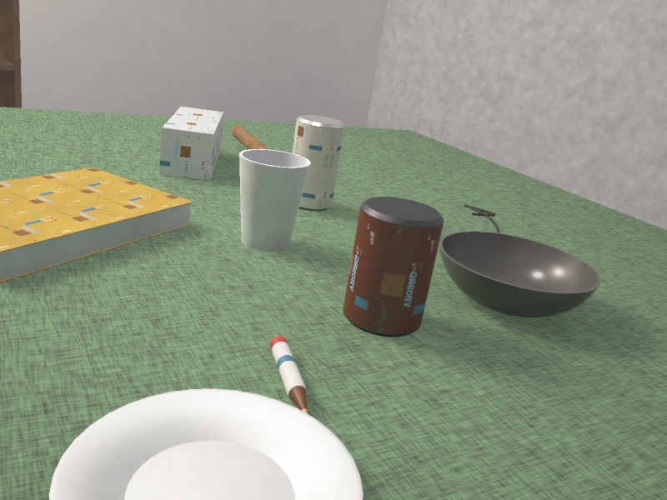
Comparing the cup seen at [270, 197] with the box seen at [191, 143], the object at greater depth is the box.
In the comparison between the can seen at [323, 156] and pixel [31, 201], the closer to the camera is pixel [31, 201].
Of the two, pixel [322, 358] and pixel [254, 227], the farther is pixel [254, 227].
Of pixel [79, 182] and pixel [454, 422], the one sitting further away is pixel [79, 182].
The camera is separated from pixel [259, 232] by 69.9 cm.
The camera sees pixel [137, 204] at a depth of 70.4 cm.
